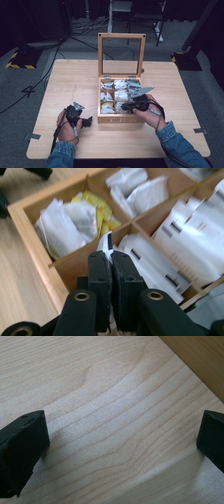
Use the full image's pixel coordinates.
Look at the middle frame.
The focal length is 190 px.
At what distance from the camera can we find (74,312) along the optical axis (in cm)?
6.0

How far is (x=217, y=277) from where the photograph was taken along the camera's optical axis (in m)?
0.12

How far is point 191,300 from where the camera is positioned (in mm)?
114

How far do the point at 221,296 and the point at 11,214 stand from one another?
6.58 inches

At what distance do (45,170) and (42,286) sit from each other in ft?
0.60

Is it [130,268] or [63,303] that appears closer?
[130,268]

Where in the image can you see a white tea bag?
[106, 242]

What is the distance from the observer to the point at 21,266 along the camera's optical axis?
210mm

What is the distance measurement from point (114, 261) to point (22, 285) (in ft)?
0.49

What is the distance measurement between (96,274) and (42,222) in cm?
10.0

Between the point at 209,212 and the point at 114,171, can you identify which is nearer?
the point at 209,212

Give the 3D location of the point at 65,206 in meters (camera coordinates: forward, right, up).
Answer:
(0.166, -0.043, 0.042)

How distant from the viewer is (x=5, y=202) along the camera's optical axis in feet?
0.64

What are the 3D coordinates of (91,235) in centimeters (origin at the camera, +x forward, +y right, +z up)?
(15.7, -1.8, 1.4)

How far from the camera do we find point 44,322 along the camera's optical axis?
0.583ft

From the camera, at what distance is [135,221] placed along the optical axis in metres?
0.14

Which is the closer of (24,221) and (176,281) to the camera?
(176,281)

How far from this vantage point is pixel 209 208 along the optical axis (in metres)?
0.15
